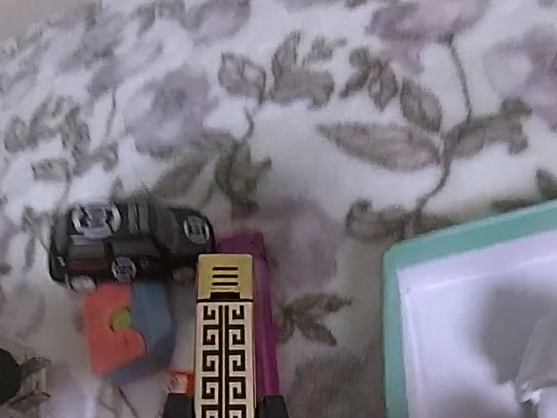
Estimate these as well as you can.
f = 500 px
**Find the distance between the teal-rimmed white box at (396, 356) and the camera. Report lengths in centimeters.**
Approx. 14 cm

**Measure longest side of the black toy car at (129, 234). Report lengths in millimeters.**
Approx. 71 mm

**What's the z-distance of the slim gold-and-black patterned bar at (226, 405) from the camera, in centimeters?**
Approx. 12 cm

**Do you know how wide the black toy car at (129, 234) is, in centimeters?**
Approx. 3 cm

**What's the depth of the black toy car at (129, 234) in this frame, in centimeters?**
Approx. 20 cm

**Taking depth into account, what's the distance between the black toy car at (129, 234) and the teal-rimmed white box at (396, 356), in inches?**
Approx. 4 in

